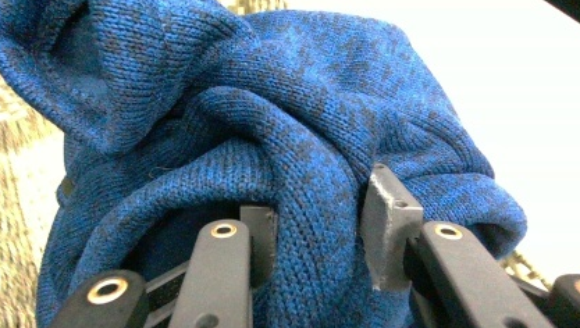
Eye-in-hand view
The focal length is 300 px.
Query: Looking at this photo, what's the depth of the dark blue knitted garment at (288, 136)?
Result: Somewhere near 0.082 m.
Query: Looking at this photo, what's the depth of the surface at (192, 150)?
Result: Somewhere near 0.095 m.
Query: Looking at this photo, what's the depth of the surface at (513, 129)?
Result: Somewhere near 0.367 m.
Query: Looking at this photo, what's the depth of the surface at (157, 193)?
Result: Somewhere near 0.081 m.
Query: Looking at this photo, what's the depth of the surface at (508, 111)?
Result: Somewhere near 0.382 m.
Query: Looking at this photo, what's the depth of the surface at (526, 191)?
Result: Somewhere near 0.324 m.
